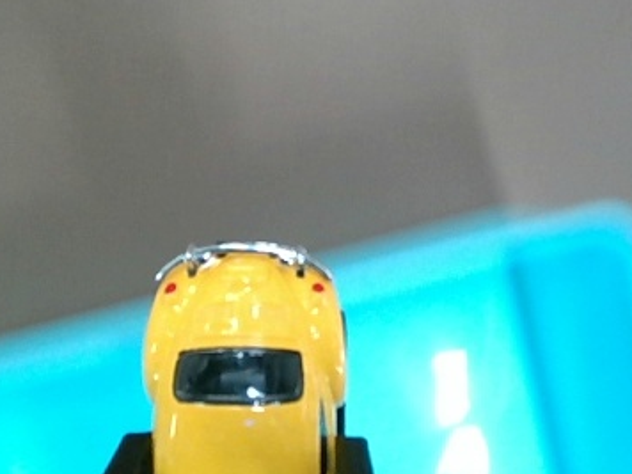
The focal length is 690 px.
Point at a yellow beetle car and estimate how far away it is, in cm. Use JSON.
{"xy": [244, 347], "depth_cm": 14.8}
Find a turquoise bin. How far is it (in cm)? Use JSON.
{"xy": [515, 405], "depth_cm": 32.7}
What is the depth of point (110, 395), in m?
0.325
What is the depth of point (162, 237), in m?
0.314
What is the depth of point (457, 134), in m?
0.311
